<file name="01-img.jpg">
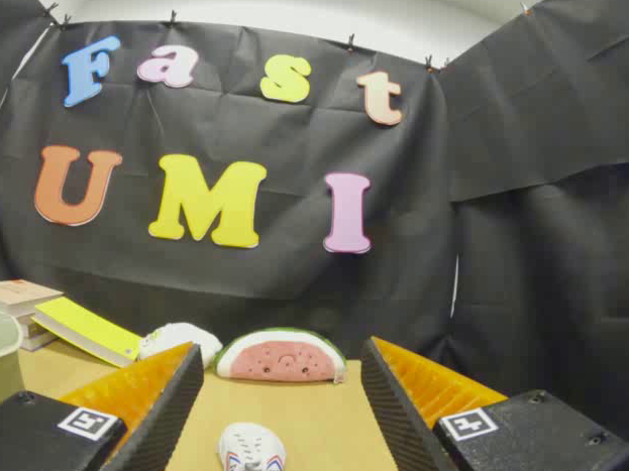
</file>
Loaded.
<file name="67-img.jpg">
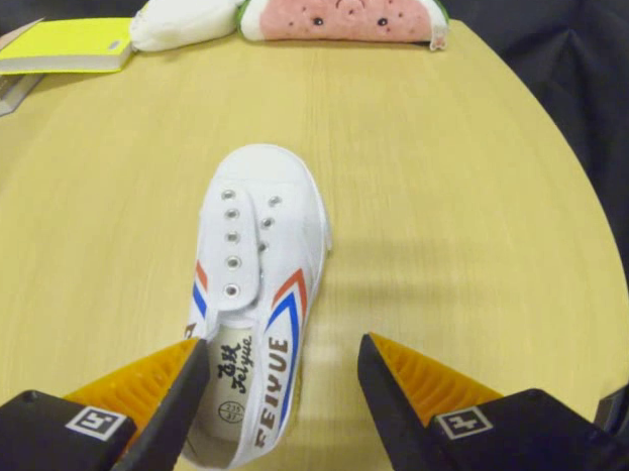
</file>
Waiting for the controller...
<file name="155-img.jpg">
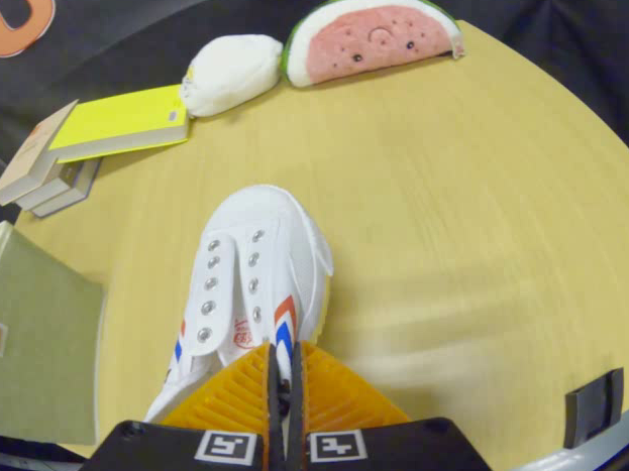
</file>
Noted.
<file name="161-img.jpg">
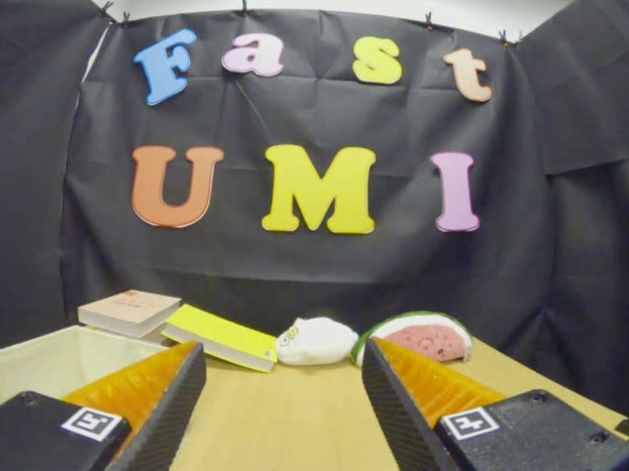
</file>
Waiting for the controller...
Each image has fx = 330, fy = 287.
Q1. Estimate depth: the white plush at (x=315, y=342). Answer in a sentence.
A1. From the viewpoint of this photo, the white plush at (x=315, y=342) is 45cm away.

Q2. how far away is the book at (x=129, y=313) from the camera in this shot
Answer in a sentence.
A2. From where the picture was taken, the book at (x=129, y=313) is about 47cm away.

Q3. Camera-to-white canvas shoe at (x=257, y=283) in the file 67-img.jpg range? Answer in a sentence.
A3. Along the camera's viewing axis, the white canvas shoe at (x=257, y=283) in the file 67-img.jpg is 17cm out.

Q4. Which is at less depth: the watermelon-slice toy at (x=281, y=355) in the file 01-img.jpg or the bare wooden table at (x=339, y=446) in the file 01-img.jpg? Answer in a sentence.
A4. For the watermelon-slice toy at (x=281, y=355) in the file 01-img.jpg versus the bare wooden table at (x=339, y=446) in the file 01-img.jpg, closer to the camera is the bare wooden table.

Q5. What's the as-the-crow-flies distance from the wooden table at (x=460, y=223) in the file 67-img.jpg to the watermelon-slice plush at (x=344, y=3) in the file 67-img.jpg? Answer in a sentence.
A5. The distance of the wooden table at (x=460, y=223) in the file 67-img.jpg from the watermelon-slice plush at (x=344, y=3) in the file 67-img.jpg is about 33cm.

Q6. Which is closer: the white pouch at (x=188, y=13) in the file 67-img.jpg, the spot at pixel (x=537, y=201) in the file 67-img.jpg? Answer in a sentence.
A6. Of the white pouch at (x=188, y=13) in the file 67-img.jpg and the spot at pixel (x=537, y=201) in the file 67-img.jpg, the lower depth value goes to the spot at pixel (x=537, y=201) in the file 67-img.jpg.

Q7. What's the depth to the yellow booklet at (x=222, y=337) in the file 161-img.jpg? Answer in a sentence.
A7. As far as I can tell, the yellow booklet at (x=222, y=337) in the file 161-img.jpg is 45cm from the camera.

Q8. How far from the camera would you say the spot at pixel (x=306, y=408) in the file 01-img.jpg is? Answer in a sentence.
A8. The distance from the camera to the spot at pixel (x=306, y=408) in the file 01-img.jpg comes out to 52cm.

